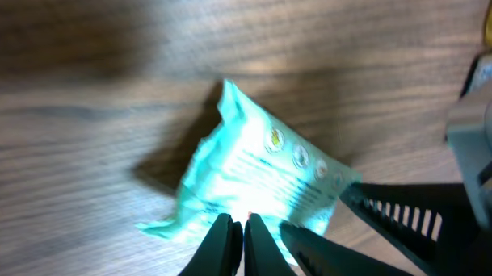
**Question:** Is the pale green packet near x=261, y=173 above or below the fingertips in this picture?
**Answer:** above

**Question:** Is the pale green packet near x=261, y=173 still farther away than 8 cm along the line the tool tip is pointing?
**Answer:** no

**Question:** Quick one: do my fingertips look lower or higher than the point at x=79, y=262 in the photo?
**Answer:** higher

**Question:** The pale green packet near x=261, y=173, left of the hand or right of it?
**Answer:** right

